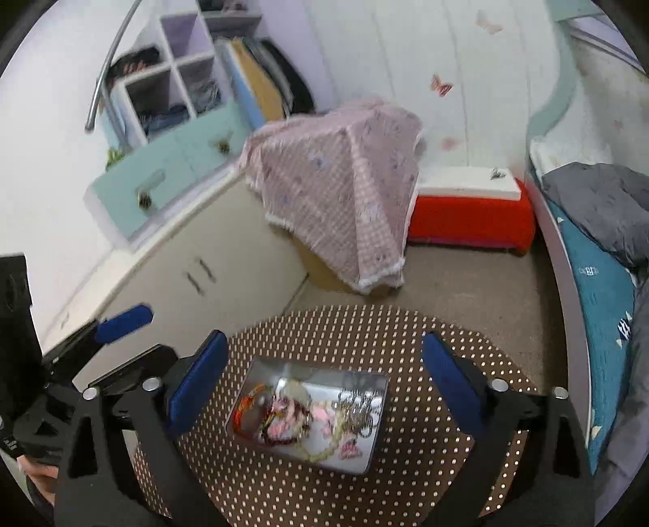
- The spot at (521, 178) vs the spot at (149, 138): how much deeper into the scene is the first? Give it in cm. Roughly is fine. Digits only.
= 43
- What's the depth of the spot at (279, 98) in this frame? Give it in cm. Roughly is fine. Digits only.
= 100
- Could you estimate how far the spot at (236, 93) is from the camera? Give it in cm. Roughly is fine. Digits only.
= 88
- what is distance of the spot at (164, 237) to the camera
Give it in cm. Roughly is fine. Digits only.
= 67
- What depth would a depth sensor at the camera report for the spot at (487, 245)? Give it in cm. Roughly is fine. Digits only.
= 113
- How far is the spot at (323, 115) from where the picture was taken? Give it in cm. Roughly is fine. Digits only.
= 108
